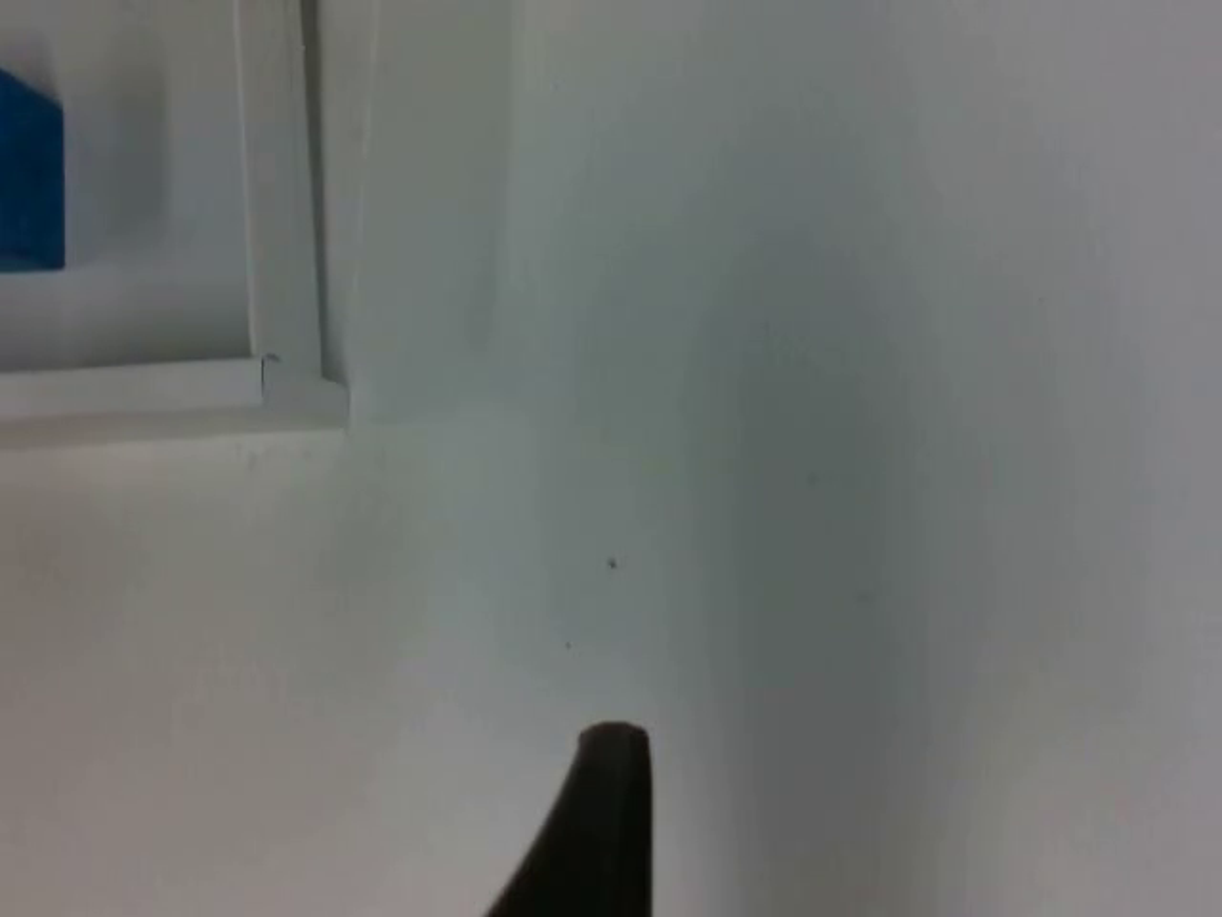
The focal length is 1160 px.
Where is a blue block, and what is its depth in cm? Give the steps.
Position in the image: (31, 119)
Opposite edges: (32, 90), (32, 270)
Span in the image = 270 - 90 = 180 px
Physical span ≈ 5.4 cm
Distance = focal length × physical span / span in the image = 1160 × 5.4 / 180 = 34.8 cm
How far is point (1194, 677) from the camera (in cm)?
33.2
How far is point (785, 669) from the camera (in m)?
0.34
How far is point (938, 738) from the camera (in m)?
0.33
